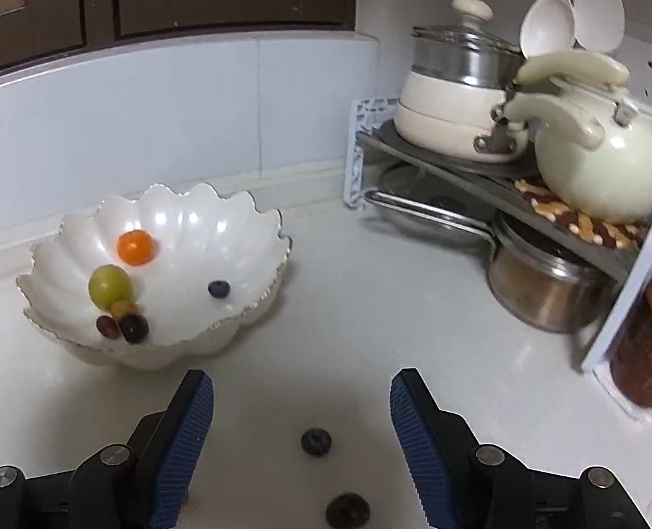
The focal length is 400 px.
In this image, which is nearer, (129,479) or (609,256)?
(129,479)

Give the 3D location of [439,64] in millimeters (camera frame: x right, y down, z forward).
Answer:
(130, -225, 400)

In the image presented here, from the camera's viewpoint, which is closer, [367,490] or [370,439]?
[367,490]

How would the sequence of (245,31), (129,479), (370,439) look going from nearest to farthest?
(129,479) → (370,439) → (245,31)

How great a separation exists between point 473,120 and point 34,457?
533 mm

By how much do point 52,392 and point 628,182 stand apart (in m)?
0.566

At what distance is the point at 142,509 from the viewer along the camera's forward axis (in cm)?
6.1

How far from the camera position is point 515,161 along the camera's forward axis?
0.426m

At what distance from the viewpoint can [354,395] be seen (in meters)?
0.328

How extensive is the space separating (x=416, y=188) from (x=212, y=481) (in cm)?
50.3

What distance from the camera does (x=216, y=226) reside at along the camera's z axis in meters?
0.475

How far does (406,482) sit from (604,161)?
0.320m

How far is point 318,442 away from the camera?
0.275 m

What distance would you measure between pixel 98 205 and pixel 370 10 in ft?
1.590

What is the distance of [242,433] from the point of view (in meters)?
0.289

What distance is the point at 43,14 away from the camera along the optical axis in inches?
13.42

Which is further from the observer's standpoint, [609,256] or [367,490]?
[609,256]

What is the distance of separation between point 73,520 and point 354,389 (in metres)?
0.297

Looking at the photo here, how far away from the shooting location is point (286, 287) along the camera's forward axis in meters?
0.442

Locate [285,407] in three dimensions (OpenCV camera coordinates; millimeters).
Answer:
(-32, 117, 313)

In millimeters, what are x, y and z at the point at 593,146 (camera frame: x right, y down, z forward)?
(210, -92, 254)

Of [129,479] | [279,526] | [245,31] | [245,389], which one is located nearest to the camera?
[129,479]

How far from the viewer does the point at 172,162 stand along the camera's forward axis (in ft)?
1.599
